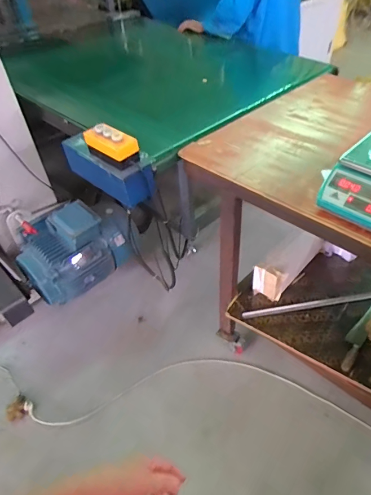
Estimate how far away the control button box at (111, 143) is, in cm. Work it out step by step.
Edge pixels: (83, 132), (139, 160)
Actual size: about 17.6 cm
Size in pixels = sqrt((139 - 83)^2 + (160 - 132)^2) = 63 px
Focal length: about 360 px
Distance from the camera = focal length * actual size / size in pixels = 360 * 17.6 / 63 = 100.6 cm
